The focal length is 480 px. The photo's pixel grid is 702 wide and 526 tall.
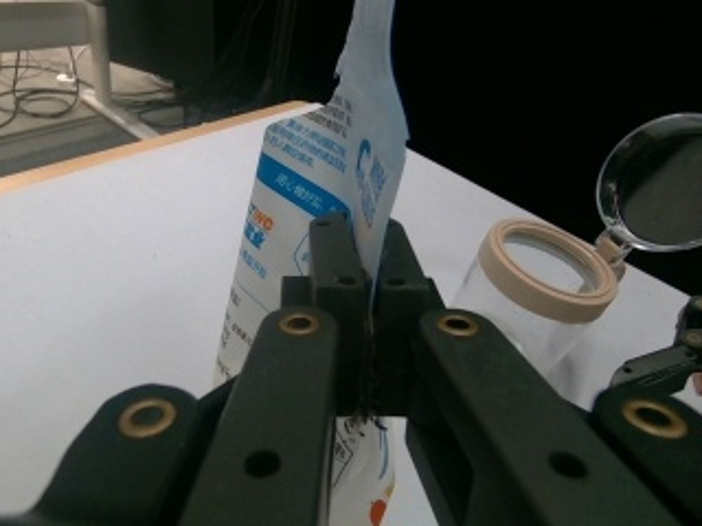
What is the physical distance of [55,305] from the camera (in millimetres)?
287

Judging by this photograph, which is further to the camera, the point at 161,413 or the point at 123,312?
the point at 123,312

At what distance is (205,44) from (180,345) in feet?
5.705

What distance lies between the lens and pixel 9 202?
1.137 ft

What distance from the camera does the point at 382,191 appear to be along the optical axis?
0.091 m

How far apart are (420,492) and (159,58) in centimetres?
200.6

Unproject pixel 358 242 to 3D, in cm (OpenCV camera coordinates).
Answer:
(0.1, -0.5, 10.4)

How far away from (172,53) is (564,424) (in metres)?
2.068

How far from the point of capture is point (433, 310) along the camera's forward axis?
0.285 feet

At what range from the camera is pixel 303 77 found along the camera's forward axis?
1.556 metres

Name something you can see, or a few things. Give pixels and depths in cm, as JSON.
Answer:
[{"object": "pouch", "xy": [310, 187], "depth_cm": 14.2}]

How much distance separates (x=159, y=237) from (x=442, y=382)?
335mm

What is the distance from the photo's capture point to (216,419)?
66 millimetres

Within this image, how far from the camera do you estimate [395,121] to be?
0.085m

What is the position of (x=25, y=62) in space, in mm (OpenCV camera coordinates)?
(-1375, -848, 1908)

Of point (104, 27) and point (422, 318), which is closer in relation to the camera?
point (422, 318)

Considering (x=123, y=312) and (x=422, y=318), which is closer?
(x=422, y=318)

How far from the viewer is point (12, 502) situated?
20.2cm
